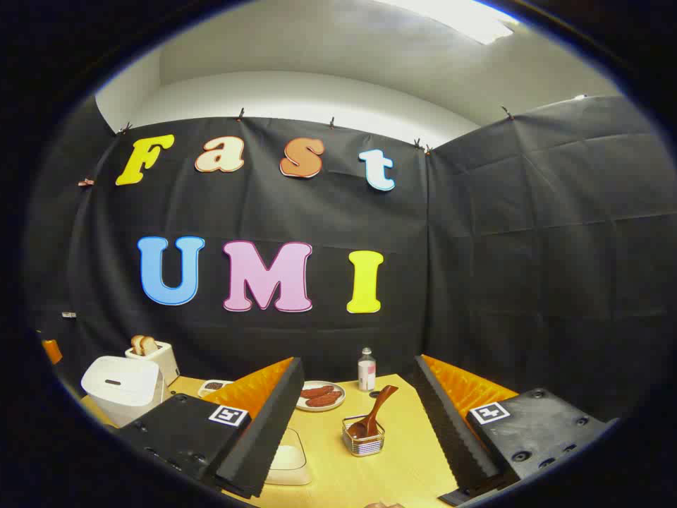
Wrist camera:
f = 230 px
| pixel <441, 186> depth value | 1139 millimeters |
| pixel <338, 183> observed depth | 1082 millimeters |
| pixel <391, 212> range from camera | 1164 millimeters |
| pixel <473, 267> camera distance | 890 millimeters |
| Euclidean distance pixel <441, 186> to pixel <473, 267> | 565 millimeters |
